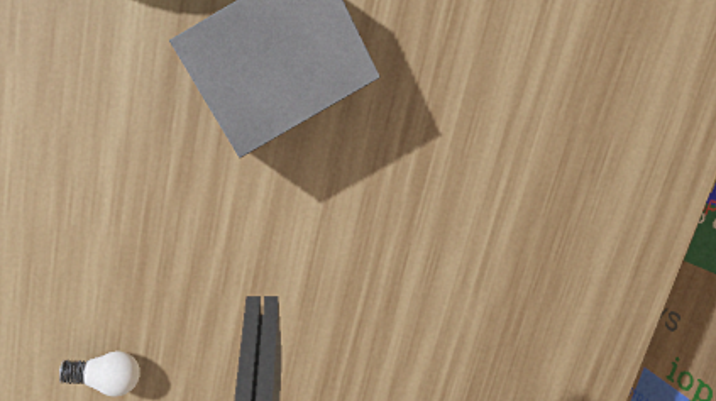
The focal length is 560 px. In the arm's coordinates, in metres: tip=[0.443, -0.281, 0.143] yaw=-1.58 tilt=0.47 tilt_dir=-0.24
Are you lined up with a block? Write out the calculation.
Block: at (276, 56)
Where the gripper would land: (252, 181)
Offset right in the image ≈ 0.012 m
Offset up in the image ≈ 0.064 m
Image right, in the arm's axes = (cos(yaw), sin(yaw)) = (cos(-1.58), sin(-1.58)) = (-0.009, -1.000)
Image up, in the arm's axes = (-sin(yaw), cos(yaw)) = (1.000, -0.009)
Move = offset right * image right + offset up * image up = 0.012 * (-0.009, -1.000) + 0.064 * (1.000, -0.009) = (0.064, -0.013) m
Target = tip + move = (0.443, -0.281) + (0.064, -0.013) = (0.507, -0.294) m
Distance to move = sqrt(0.064^2 + (-0.013)^2) = 0.065 m
Lined up (within 0.02 m)? 0.065 >= 0.02, so no
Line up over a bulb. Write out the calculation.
Bulb: at (104, 373)
Where the gripper would land: (252, 181)
Offset right in the image ≈ -0.085 m
Offset up in the image ≈ -0.103 m
Image right, in the arm's axes = (cos(yaw), sin(yaw)) = (cos(-1.58), sin(-1.58)) = (-0.009, -1.000)
Image up, in the arm's axes = (-sin(yaw), cos(yaw)) = (1.000, -0.009)
Move = offset right * image right + offset up * image up = -0.085 * (-0.009, -1.000) + (-0.103) * (1.000, -0.009) = (-0.102, 0.086) m
Target = tip + move = (0.443, -0.281) + (-0.102, 0.086) = (0.341, -0.195) m
Distance to move = sqrt((-0.102)^2 + 0.086^2) = 0.133 m
Lined up before moving (within 0.02 m)? 0.133 >= 0.02, so no
